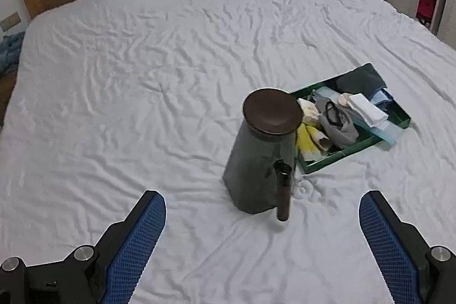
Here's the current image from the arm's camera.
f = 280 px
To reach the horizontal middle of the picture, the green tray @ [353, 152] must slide left.
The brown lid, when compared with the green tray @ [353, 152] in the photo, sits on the left.
